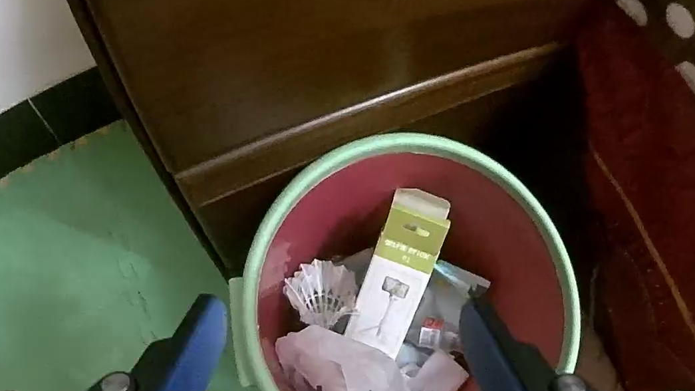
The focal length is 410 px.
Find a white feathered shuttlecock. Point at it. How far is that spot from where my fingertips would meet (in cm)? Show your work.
Where the fingertips would meet: at (339, 300), depth ≈ 13.1 cm
White feathered shuttlecock: at (322, 291), depth ≈ 36.1 cm
Forward = object depth − fingertip depth = 36.1 − 13.1 = 23.0 cm
Right of the fingertips ≈ -1.6 cm
Down from the fingertips ≈ 5.3 cm
Straight-line distance = √(forward² + right² + down²) = √(23.0² + (-1.6)² + 5.3²) = 23.7 cm
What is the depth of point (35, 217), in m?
0.51
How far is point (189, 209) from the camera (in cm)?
28.5
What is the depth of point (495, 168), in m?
0.30
